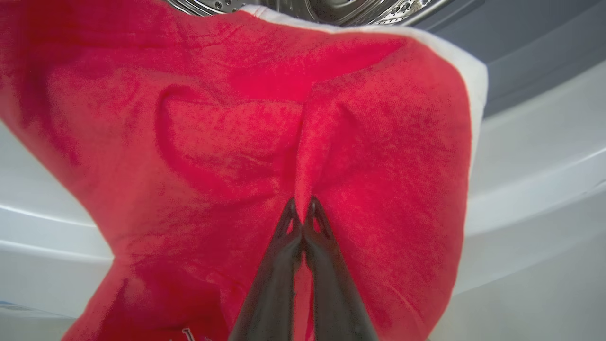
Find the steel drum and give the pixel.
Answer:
[332,7]

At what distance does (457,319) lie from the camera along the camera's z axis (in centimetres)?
34.8

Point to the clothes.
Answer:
(213, 141)
